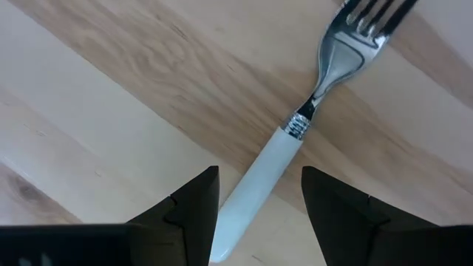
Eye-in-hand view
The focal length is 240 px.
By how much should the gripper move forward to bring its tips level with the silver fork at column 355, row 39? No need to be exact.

14mm.

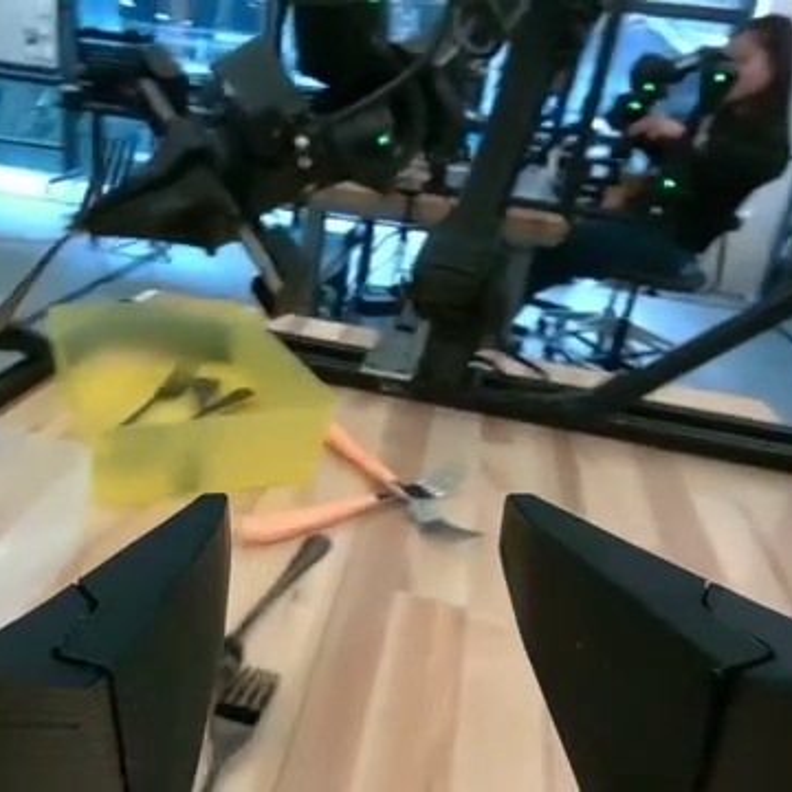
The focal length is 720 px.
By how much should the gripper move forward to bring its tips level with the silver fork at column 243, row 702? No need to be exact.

182mm.

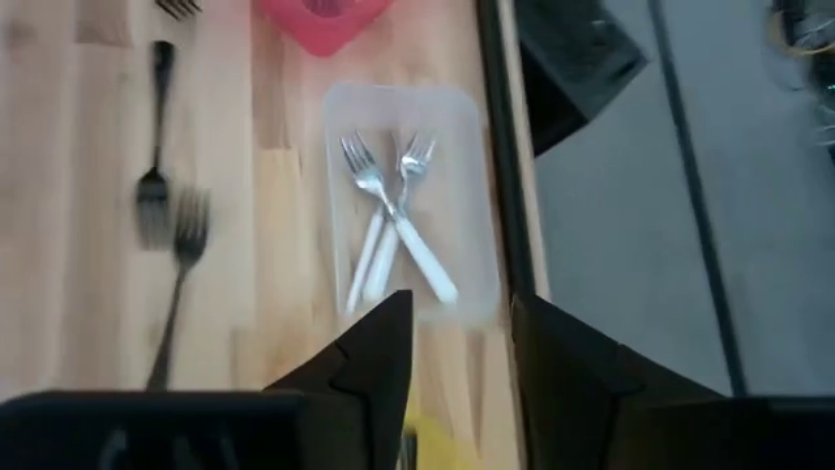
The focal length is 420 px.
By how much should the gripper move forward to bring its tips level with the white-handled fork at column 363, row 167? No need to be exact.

283mm.

